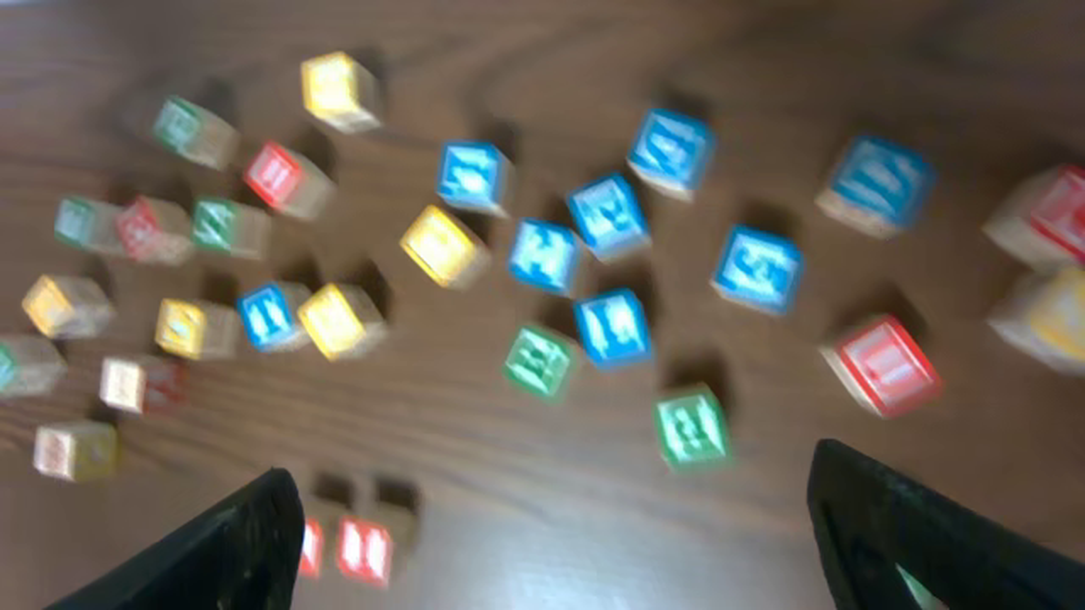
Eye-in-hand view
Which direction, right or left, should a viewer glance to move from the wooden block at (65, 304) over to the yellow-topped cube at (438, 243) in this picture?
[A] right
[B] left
A
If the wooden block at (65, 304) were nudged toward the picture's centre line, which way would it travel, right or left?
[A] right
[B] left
A
